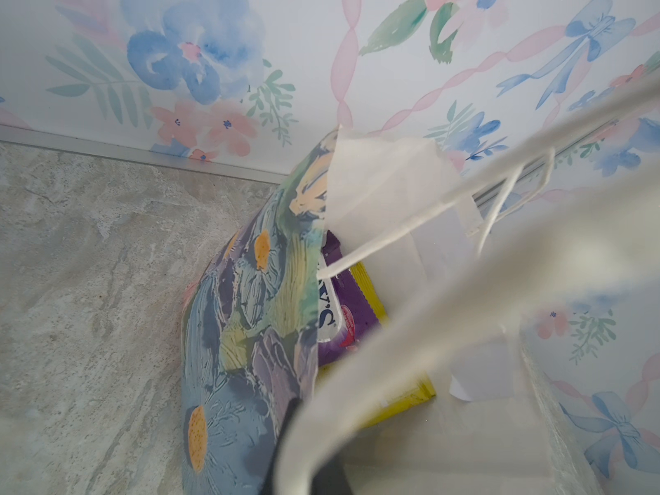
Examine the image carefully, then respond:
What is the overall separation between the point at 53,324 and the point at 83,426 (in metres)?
0.093

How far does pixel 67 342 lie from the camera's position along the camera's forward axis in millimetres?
241

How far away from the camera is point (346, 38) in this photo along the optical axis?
1.191 ft

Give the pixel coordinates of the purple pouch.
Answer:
[347,308]

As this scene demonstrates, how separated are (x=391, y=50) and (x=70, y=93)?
1.336ft

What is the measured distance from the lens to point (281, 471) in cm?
6.1

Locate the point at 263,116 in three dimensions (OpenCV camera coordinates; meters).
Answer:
(-0.102, -0.184, 0.414)

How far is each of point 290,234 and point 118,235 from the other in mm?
303

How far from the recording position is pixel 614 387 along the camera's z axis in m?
0.652

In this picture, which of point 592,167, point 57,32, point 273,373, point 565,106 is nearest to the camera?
point 273,373

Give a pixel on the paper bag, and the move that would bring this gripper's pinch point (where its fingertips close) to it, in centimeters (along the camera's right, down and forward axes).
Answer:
(246, 343), offset (-3.2, -1.0, 3.6)

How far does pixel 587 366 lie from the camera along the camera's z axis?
68.6cm

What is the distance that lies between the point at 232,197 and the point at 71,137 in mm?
206

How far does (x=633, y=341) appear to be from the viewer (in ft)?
2.080

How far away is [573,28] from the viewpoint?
46.8cm

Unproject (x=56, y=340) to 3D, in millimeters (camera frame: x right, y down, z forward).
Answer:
(-258, 82, 238)

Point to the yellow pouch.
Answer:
(402, 394)

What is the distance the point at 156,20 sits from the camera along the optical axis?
10.97 inches

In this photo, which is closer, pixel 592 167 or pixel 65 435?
pixel 65 435

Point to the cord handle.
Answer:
(413,343)

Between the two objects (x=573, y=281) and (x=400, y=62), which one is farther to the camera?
(x=400, y=62)
